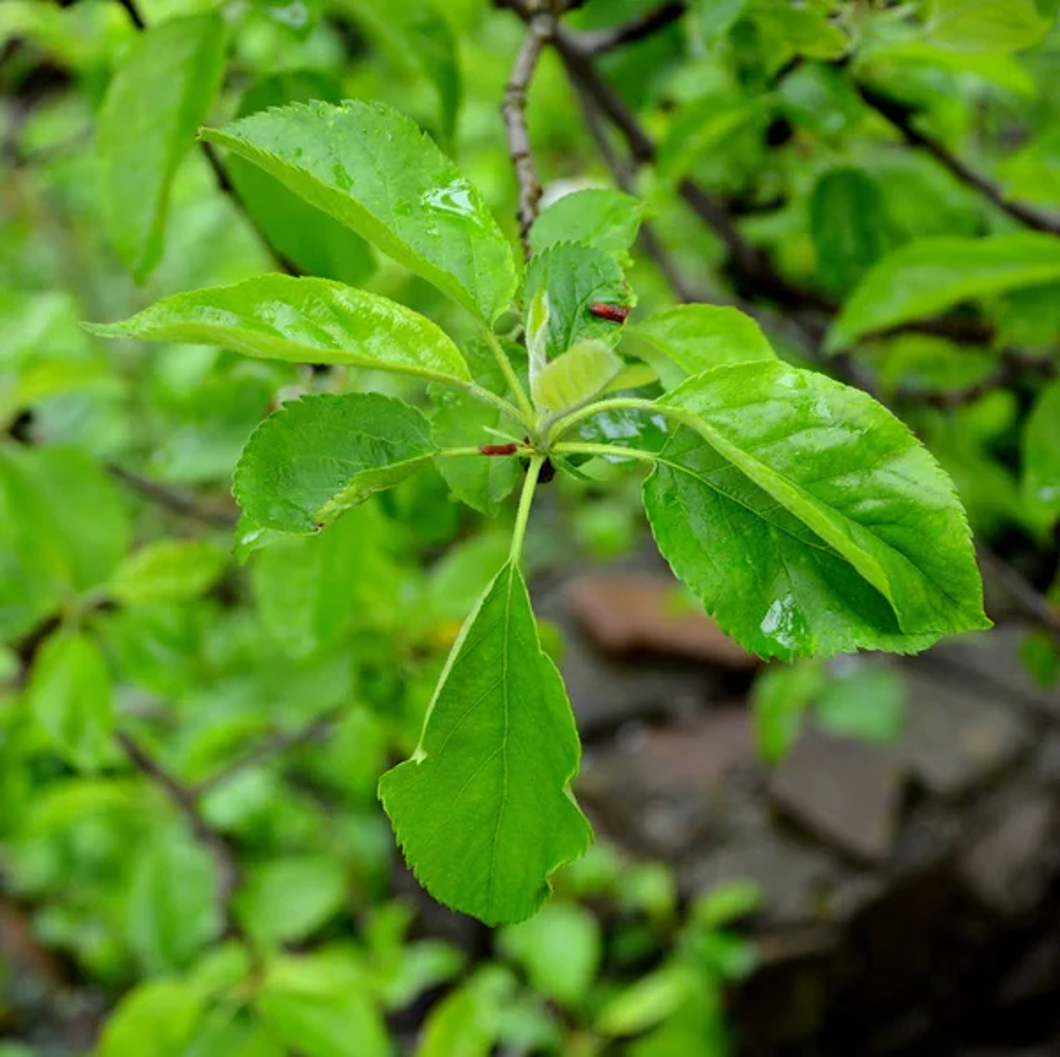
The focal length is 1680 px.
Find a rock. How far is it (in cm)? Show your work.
Location: (651, 621)
Edges: (571, 591), (758, 661)
Span in pixels = √((758 − 571)² + (661 − 591)²) = 200 px
Physical span ≈ 12.3 cm
Depth = focal length × physical span ÷ span in pixels = 1680 × 12.3 ÷ 200 = 103.3 cm
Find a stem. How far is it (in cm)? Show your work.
Location: (525, 508)
Edges: (513, 564), (537, 455)
Span in pixels = √((537 − 513)² + (564 − 455)²) = 112 px
Physical span ≈ 1.8 cm
Depth = focal length × physical span ÷ span in pixels = 1680 × 1.8 ÷ 112 = 27.0 cm
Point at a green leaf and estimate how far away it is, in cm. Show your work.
Location: (299, 326)
Edges: (87, 326), (458, 350)
Span in pixels = √((458 − 87)² + (350 − 326)²) = 372 px
Physical span ≈ 5.8 cm
Depth = focal length × physical span ÷ span in pixels = 1680 × 5.8 ÷ 372 = 26.2 cm
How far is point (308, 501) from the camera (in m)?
0.27
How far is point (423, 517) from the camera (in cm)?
40.1
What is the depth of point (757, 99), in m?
0.41
